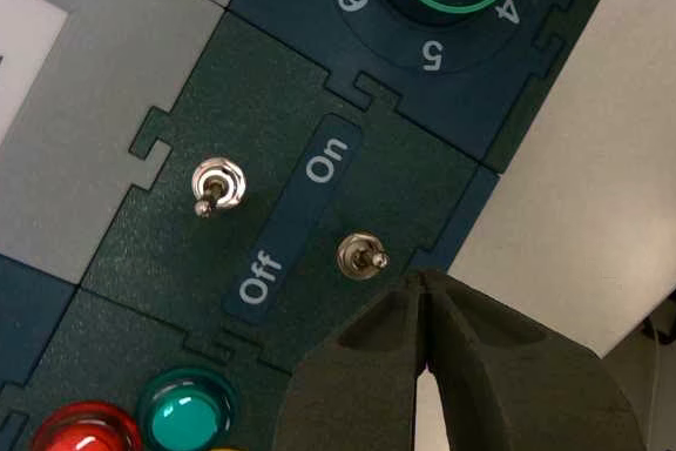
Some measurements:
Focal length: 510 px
Jaw opening for the bottom switch?
=> about 0.7 inches
At what distance from the camera does the bottom switch appear?
=> about 7.0 inches
